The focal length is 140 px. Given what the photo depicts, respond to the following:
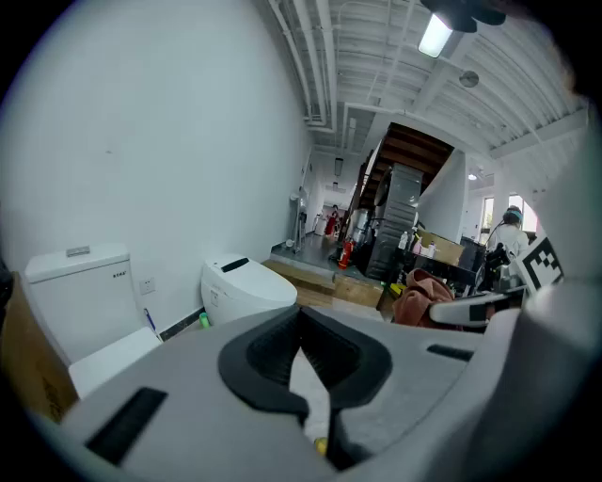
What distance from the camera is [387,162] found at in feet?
7.418

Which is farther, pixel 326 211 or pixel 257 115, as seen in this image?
pixel 326 211

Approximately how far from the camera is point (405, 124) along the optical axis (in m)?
1.545

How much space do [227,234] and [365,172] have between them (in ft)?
11.548

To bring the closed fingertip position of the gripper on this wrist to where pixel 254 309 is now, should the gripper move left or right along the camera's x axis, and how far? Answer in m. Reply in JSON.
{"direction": "left", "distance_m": 0.265}

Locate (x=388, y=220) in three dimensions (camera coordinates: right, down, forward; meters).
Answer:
(1.181, -0.254, 1.748)

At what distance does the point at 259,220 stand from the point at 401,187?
190.9 centimetres

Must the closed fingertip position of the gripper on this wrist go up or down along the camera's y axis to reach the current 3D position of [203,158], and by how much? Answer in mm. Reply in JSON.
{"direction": "up", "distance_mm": 522}

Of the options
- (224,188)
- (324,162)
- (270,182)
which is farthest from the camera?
(324,162)

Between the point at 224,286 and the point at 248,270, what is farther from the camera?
the point at 248,270

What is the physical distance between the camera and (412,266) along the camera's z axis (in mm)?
1155

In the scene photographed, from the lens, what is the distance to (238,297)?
719 millimetres

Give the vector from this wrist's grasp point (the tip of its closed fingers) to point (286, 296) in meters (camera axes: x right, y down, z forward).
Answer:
(-0.096, 0.293, 0.723)

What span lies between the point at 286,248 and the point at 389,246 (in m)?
1.627

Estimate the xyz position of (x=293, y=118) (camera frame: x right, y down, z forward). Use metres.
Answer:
(-0.105, -1.620, 1.559)

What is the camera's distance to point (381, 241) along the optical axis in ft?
5.905

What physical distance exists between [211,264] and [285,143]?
5.356 ft

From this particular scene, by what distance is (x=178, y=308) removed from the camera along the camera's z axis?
0.691 metres

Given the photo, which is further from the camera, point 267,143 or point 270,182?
point 270,182

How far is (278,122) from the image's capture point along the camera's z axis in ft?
4.245

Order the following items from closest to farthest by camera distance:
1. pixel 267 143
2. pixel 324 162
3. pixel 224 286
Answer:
pixel 224 286 → pixel 267 143 → pixel 324 162

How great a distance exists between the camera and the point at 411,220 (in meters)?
1.669

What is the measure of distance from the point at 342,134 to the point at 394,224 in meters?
1.895

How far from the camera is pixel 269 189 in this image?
156.2 centimetres

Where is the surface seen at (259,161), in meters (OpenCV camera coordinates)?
(-0.392, -0.735, 1.213)

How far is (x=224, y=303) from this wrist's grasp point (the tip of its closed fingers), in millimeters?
840

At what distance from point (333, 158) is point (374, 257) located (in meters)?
2.825
